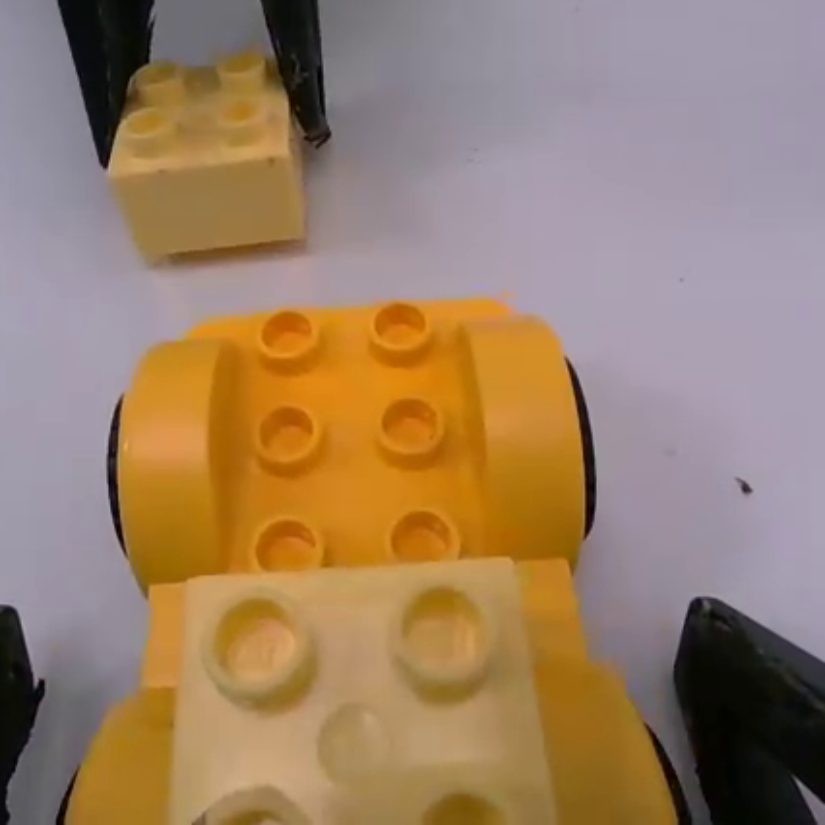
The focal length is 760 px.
The gap between the jaw tips and the block at (202, 171) is about 8 cm.
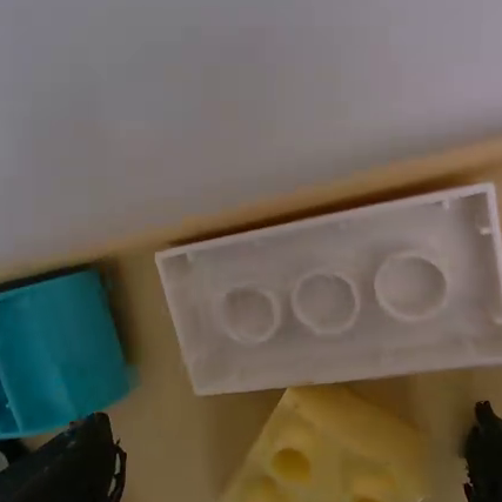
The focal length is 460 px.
The gap between the jaw tips and the pale yellow block at (332, 476) is about 1 cm.
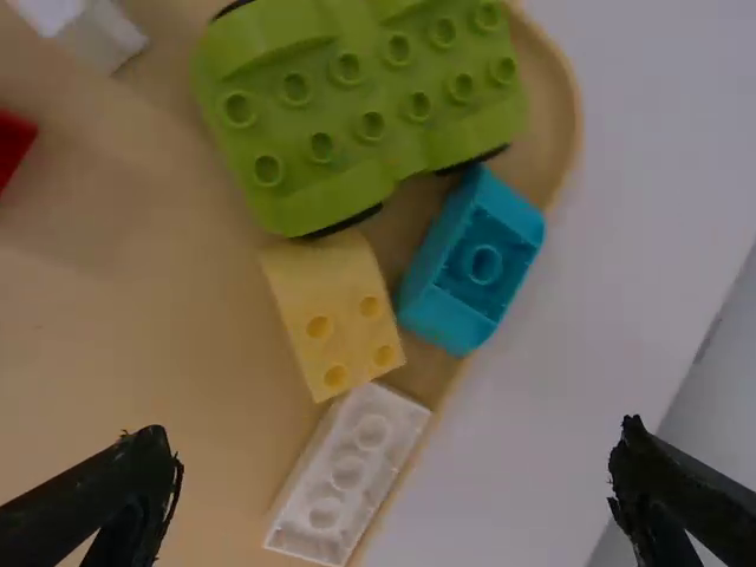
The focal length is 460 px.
The gap between the jaw tips and the white block at (343, 477) is about 7 cm.
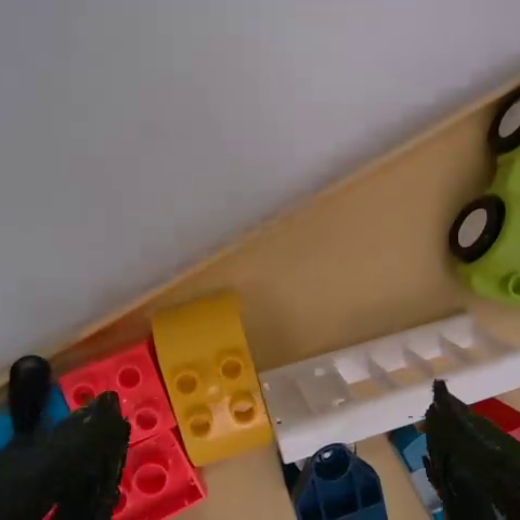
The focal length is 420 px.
The gap between the jaw tips and the white block at (315, 403) is about 6 cm.
